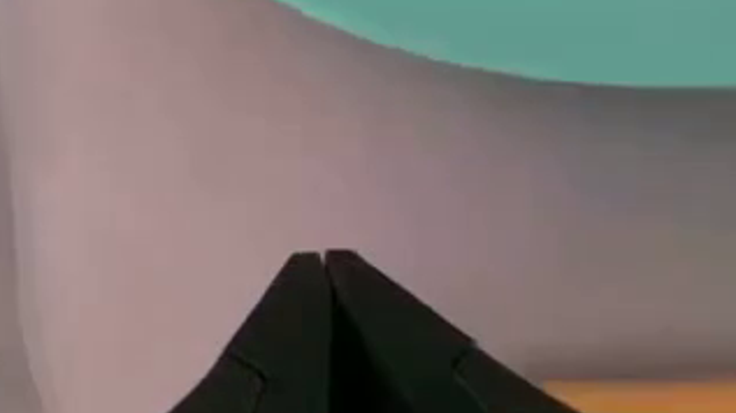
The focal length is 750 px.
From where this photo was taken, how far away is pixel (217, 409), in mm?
Its depth is about 63 mm.
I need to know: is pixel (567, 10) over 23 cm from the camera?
no
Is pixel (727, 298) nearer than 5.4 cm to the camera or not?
no
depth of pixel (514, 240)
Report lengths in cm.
Maybe 13.7 cm.
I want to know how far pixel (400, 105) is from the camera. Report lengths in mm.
Pixel (400, 105) sits about 143 mm away.
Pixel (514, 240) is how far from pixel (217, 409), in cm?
About 8.5 cm, straight-line.
